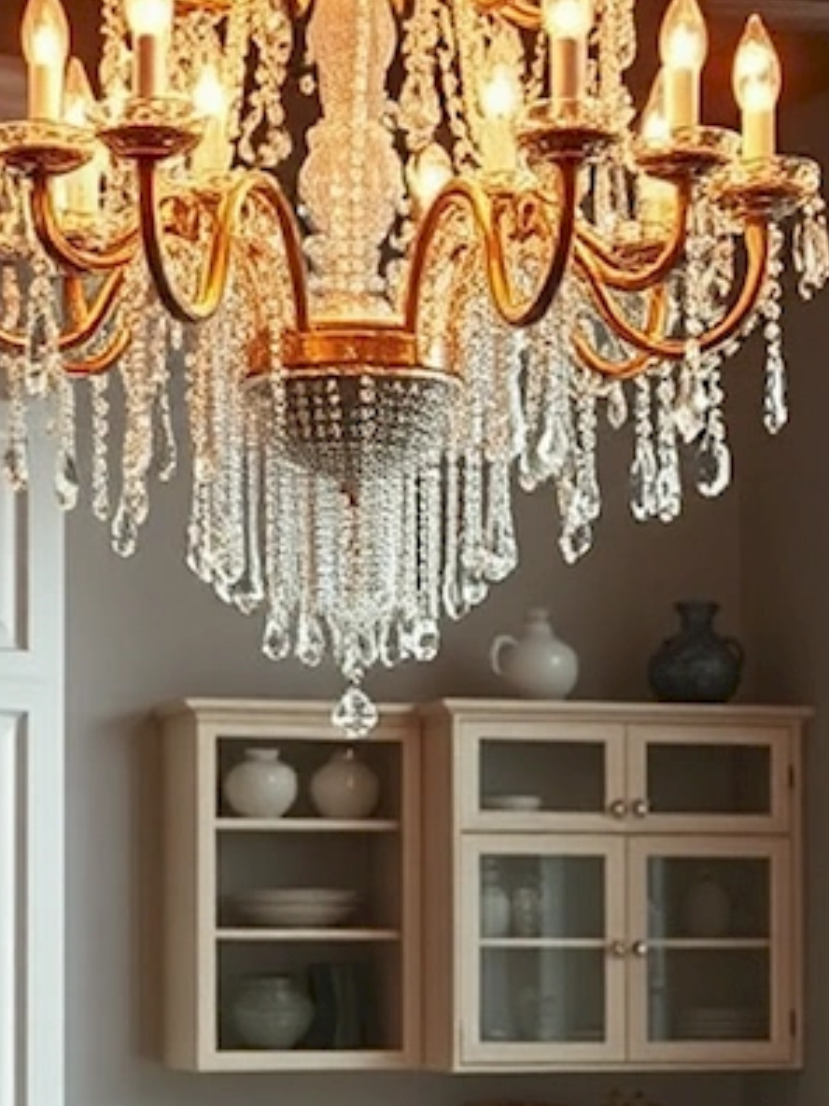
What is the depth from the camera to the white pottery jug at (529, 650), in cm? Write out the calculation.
Edge pixels: (516, 630), (566, 700)
Physical size parallel to the image plane ≈ 20.6 cm
Size in pixels = √((566 - 516)² + (700 - 630)²) = 86 px
Focal length ≈ 3080 px
Depth = focal length · physical size / size in pixels = 3080 · 20.6 / 86 = 737.8 cm
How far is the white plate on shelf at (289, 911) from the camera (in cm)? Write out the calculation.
Edge pixels: (232, 908), (358, 908)
Physical size parallel to the image plane ≈ 29.4 cm
Size in pixels = 358 - 232 = 126 px
Depth = focal length · physical size / size in pixels = 3080 · 29.4 / 126 = 718.7 cm
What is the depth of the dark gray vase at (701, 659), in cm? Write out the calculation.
Edge pixels: (697, 600), (696, 704)
Physical size parallel to the image plane ≈ 25.5 cm
Size in pixels = √((697 - 696)² + (704 - 600)²) = 104 px
Depth = focal length · physical size / size in pixels = 3080 · 25.5 / 104 = 755.2 cm
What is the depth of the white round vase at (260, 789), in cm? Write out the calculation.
Edge pixels: (221, 785), (298, 785)
Physical size parallel to the image plane ≈ 17.9 cm
Size in pixels = 298 - 221 = 77 px
Depth = focal length · physical size / size in pixels = 3080 · 17.9 / 77 = 716.0 cm
